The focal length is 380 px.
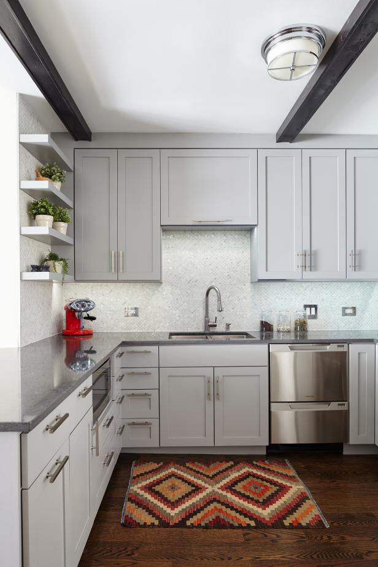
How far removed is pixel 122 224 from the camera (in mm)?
2977

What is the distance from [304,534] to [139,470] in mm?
1119

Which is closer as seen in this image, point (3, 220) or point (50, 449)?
point (50, 449)

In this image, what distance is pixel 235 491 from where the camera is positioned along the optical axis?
7.55 ft

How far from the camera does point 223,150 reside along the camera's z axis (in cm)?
300

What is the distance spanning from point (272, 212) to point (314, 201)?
1.16 feet

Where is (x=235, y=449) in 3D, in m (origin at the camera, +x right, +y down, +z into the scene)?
(0.35, 1.26, 2.84)

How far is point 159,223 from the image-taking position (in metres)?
2.97

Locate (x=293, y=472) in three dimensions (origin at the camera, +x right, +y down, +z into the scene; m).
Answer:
(0.71, 1.29, 2.55)

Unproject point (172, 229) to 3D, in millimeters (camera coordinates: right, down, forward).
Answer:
(-138, -456, 3191)

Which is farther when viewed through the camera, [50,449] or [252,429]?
[252,429]

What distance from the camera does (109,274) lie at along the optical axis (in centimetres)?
297

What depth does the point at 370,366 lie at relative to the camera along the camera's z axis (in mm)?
2795

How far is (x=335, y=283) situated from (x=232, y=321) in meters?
0.97

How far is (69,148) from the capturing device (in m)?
2.96

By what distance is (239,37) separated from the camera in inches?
73.0

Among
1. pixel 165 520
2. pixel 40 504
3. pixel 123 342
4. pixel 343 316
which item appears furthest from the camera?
pixel 343 316

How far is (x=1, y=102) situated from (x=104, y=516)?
2483mm

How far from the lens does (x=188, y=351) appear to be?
276 centimetres

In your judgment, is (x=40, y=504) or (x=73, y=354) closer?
(x=40, y=504)

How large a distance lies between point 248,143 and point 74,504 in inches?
105

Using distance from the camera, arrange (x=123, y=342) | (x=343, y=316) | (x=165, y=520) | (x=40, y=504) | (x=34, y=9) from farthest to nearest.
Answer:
(x=343, y=316)
(x=123, y=342)
(x=165, y=520)
(x=34, y=9)
(x=40, y=504)

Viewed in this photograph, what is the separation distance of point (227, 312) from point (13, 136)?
2.07m
